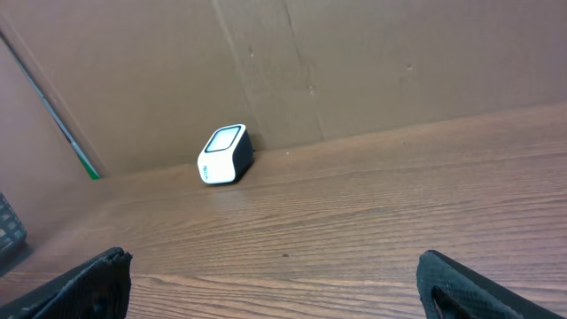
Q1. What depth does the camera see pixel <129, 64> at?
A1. Roughly 73.3 centimetres from the viewpoint.

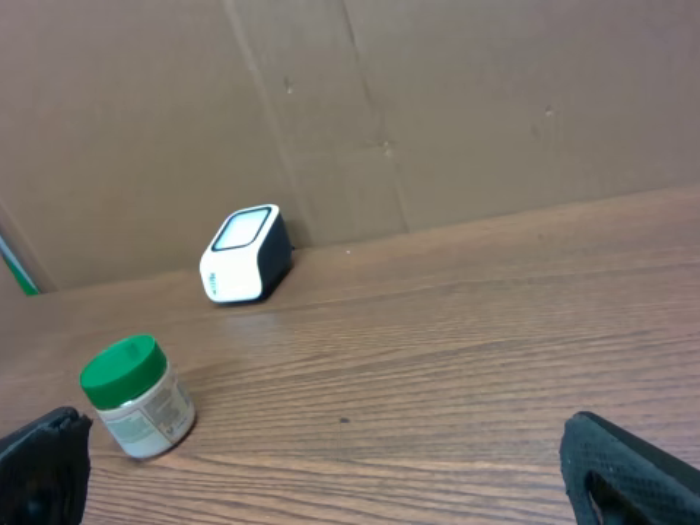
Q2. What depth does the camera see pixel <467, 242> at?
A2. Roughly 56.5 centimetres from the viewpoint.

